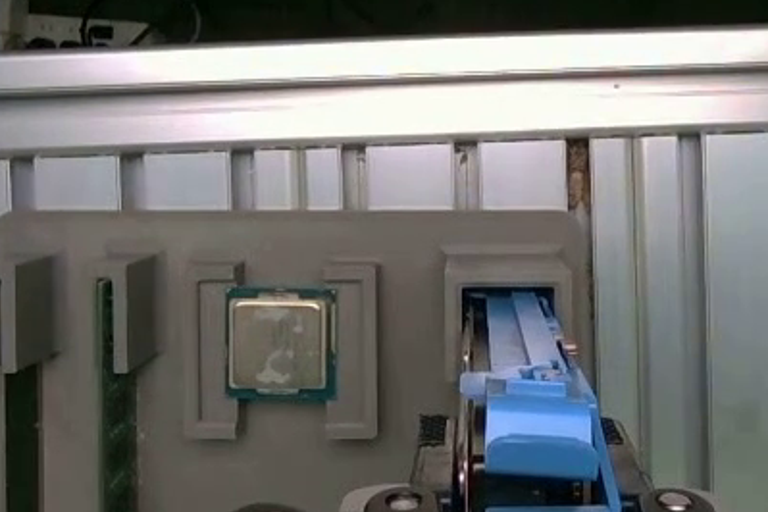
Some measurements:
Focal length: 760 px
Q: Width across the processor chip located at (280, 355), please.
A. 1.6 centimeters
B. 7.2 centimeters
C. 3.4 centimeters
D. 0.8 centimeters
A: C
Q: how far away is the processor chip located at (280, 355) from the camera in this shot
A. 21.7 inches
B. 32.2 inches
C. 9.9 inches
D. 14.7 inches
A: C
